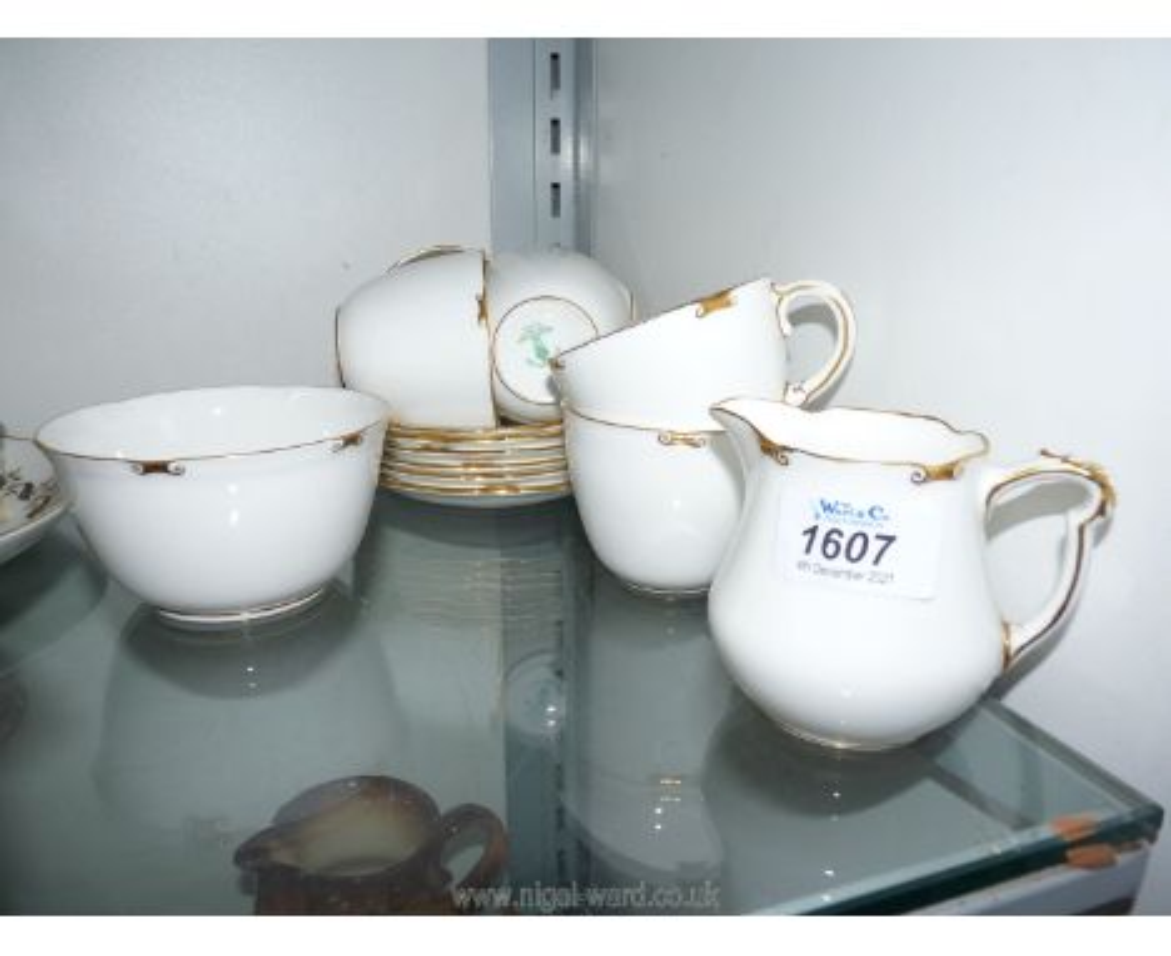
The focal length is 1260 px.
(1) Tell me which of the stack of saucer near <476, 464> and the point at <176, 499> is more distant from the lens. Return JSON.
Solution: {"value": "stack of saucer near <476, 464>"}
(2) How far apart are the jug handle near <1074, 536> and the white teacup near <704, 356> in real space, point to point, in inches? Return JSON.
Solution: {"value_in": 6}
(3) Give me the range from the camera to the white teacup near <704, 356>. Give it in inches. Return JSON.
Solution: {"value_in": 18}
